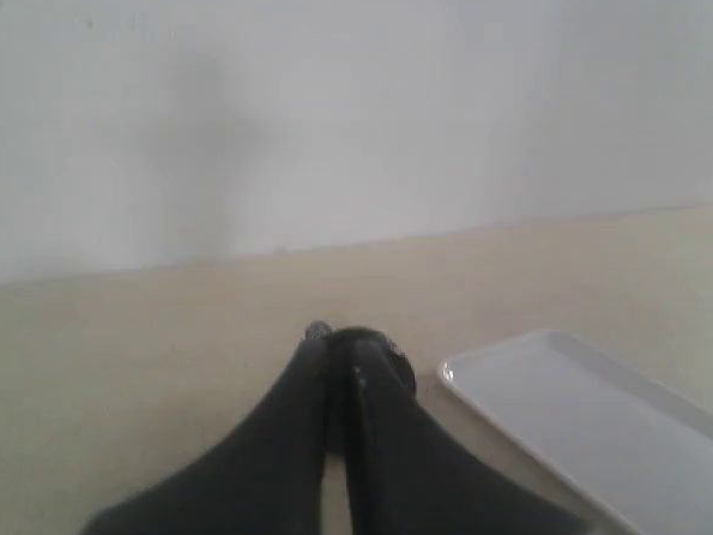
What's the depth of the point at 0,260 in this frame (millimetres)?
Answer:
591
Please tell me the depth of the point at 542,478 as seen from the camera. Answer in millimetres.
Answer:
437
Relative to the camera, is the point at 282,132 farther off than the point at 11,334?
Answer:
yes
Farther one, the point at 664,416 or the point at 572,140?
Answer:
point at 572,140
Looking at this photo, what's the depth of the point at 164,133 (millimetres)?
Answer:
603
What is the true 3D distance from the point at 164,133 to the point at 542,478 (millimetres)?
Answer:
470
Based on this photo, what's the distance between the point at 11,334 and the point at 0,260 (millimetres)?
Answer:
97
